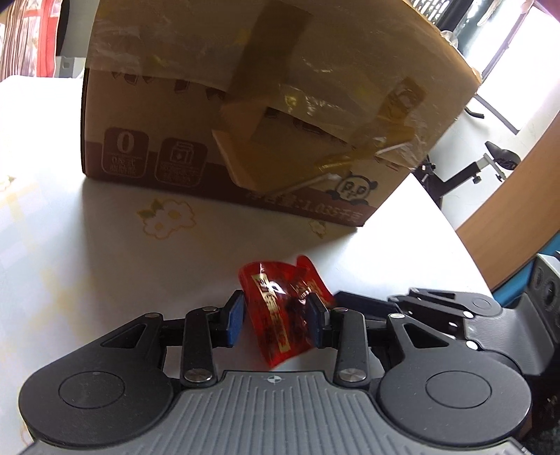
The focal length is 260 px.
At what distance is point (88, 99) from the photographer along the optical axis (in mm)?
120

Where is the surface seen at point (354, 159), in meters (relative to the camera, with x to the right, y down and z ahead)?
(0.062, -0.060, 0.192)

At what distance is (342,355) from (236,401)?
0.03 m

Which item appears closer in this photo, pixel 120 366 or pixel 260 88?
pixel 120 366

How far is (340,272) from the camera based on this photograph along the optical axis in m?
0.23

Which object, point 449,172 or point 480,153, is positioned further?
point 449,172

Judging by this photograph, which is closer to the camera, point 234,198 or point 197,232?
point 197,232

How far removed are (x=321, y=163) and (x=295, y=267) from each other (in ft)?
0.26

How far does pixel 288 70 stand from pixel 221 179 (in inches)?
3.83

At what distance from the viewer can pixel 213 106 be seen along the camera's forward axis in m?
0.15

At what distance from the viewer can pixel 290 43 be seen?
123 mm

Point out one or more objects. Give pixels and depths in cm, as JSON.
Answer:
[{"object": "red snack packet", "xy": [280, 308], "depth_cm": 14.9}]

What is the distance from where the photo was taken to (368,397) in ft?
0.17

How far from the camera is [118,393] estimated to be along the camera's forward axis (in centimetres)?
4.7

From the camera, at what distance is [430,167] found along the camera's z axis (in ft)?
3.78

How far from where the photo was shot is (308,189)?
223 millimetres

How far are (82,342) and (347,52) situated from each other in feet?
0.75

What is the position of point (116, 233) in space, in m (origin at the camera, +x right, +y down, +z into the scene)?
(-0.107, -0.002, 0.154)
